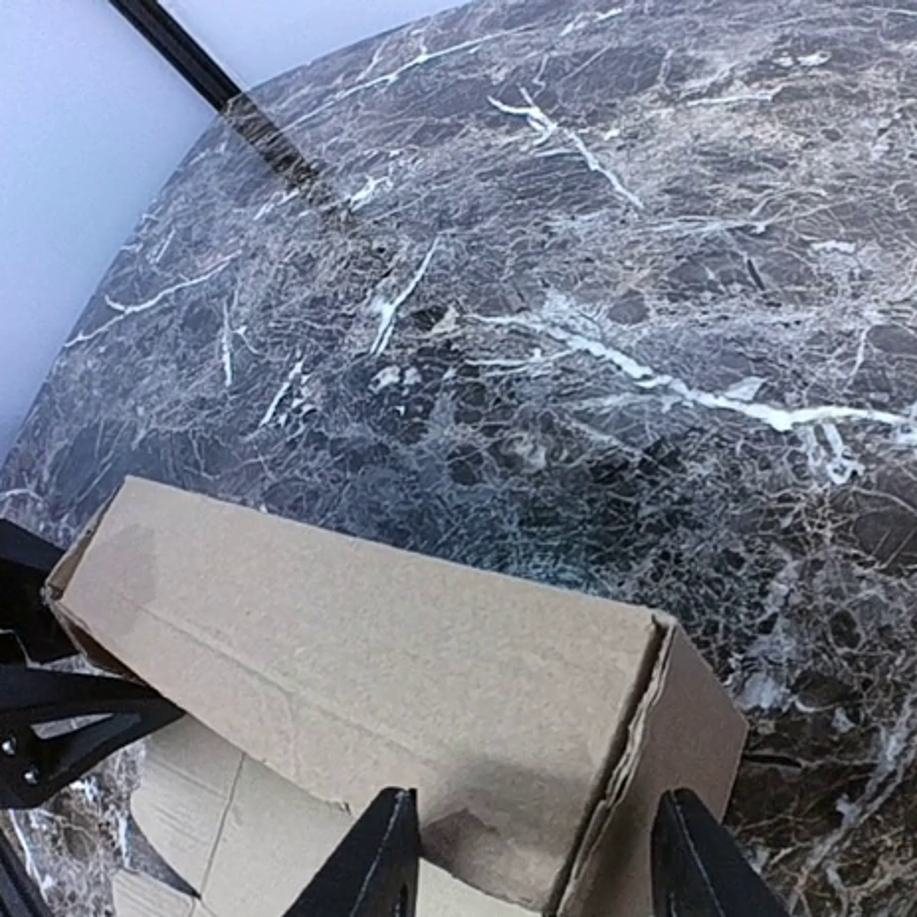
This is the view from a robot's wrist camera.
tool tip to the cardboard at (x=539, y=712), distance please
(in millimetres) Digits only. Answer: 18
